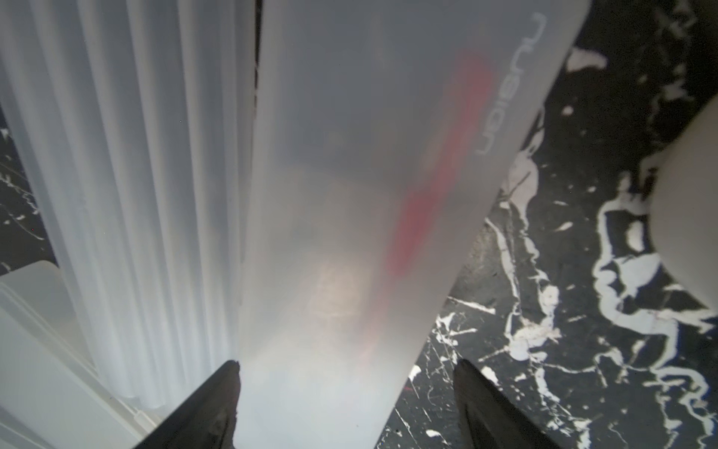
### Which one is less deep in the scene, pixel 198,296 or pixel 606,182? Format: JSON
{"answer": "pixel 606,182"}

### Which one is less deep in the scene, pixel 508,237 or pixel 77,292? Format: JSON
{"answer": "pixel 508,237"}

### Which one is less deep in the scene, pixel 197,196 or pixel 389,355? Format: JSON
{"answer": "pixel 197,196"}

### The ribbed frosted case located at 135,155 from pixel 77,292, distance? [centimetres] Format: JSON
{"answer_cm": 8.5}

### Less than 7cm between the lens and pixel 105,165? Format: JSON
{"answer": false}

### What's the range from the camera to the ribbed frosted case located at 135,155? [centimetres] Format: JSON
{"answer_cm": 9.9}

